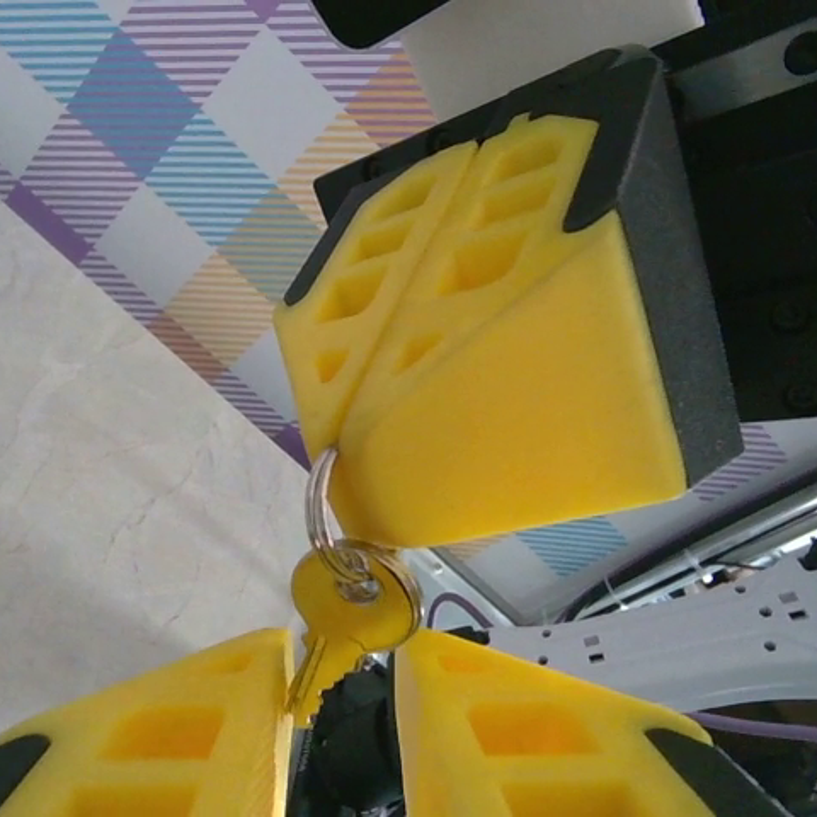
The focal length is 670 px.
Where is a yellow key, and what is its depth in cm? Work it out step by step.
Position in the image: (346, 630)
Edge pixels: (293, 576), (362, 658)
Apparent span = √((362 − 293)² + (658 − 576)²) = 107 px
True span ≈ 1.4 cm
Depth = focal length × true span ÷ apparent span = 670 × 1.4 ÷ 107 = 8.8 cm
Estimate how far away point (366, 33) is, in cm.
12.9
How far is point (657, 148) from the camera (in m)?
0.083
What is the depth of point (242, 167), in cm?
59.1
